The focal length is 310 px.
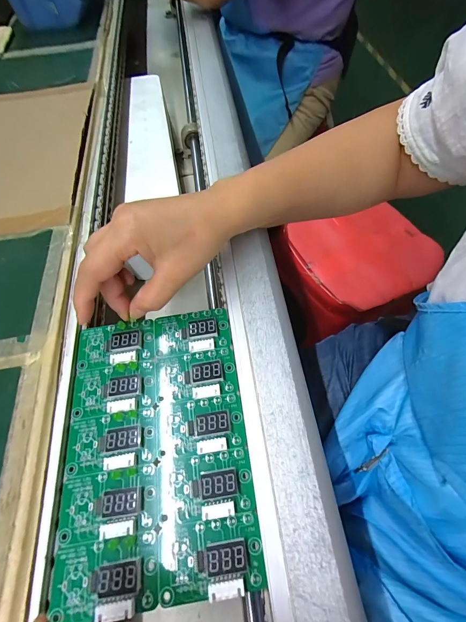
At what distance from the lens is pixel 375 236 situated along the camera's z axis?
26.05 inches

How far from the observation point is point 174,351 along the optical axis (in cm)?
25.2

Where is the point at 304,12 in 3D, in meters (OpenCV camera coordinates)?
(0.145, -0.602, 0.583)

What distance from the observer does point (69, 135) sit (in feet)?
1.508

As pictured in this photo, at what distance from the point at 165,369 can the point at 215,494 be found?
9.3cm

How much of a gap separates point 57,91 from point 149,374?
448 mm

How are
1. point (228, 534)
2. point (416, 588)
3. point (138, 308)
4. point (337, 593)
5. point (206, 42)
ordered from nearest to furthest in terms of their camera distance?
point (337, 593), point (228, 534), point (138, 308), point (416, 588), point (206, 42)

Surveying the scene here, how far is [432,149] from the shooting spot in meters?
0.243

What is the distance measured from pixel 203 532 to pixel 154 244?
0.189 meters

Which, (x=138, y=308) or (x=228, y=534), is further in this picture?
(x=138, y=308)

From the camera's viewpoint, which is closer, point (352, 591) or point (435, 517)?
point (352, 591)

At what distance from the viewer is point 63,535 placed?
20.1 centimetres

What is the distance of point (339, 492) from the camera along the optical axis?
0.363m

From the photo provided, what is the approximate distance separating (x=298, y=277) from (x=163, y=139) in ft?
1.266

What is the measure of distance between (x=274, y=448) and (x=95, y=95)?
0.509 meters

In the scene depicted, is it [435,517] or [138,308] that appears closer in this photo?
[138,308]

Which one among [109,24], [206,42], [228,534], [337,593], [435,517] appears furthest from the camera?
[109,24]

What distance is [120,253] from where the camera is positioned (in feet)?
0.692

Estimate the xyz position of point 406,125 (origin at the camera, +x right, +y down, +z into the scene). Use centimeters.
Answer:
(15.0, -16.1, 25.4)

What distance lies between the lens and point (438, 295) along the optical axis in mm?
259

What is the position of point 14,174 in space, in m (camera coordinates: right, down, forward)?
(-0.345, -0.215, 0.477)

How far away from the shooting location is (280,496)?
193mm

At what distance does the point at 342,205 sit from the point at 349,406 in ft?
0.726
